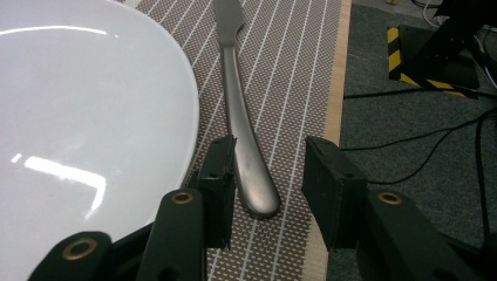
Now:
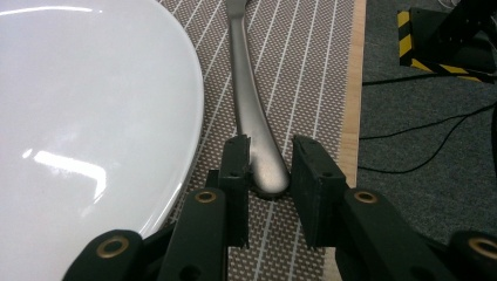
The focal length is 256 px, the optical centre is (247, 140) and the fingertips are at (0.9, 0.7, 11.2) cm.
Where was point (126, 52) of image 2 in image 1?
[128, 68]
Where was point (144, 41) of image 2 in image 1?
[145, 59]
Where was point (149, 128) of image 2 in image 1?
[148, 138]
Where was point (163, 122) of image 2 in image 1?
[161, 132]
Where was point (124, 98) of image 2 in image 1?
[126, 110]
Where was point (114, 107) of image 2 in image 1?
[116, 117]
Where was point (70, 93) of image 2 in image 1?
[76, 104]
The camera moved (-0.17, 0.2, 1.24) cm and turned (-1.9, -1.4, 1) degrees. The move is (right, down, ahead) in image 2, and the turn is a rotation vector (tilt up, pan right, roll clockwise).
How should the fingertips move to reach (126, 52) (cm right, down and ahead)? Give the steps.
In image 1: (128, 68)
Lens distortion: small
Without the rotation = (128, 68) rotated by (1.9, 1.4, -1) degrees = (133, 62)
Disparity in y = 62 - 52 = 10 px
Pixels from centre = 62 - 140 = -78 px
Depth = (focal length * move down - pixels from centre * move ahead) / disparity = (256 * 0.2 - (-78) * 1.24) / 10 = (51.2 - (-96.72)) / 10 = 147.92 / 10 = 14.8 cm
Right of the camera: about -7.1 cm
Down from the camera: about -5.2 cm
From the fingertips = (right, down, depth) - fingertips = (-7.1, -5.2, 14.8) - (0.9, 0.7, 11.2) = (-8.0, -5.9, 3.6) cm
Is that point where the fingertips would close? no
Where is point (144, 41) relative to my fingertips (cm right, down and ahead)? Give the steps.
In image 1: (145, 59)
Lens distortion: small
Without the rotation = (145, 59) rotated by (1.9, 1.4, -1) degrees = (150, 52)
Disparity in y = 52 - 41 = 11 px
Pixels from centre = 52 - 140 = -88 px
Depth = (focal length * move down - pixels from centre * move ahead) / disparity = (256 * 0.2 - (-88) * 1.24) / 11 = (51.2 - (-109.12)) / 11 = 160.32 / 11 = 14.6 cm
Right of the camera = (x - centre x) * depth / focal length = (144 - 247) * 14.6 / 256 = -5.9 cm
Down from the camera = (y - centre y) * depth / focal length = (41 - 140) * 14.6 / 256 = -5.6 cm
From the fingertips = (right, down, depth) - fingertips = (-5.9, -5.6, 14.6) - (0.9, 0.7, 11.2) = (-6.8, -6.3, 3.4) cm
Is that point where the fingertips would close? no
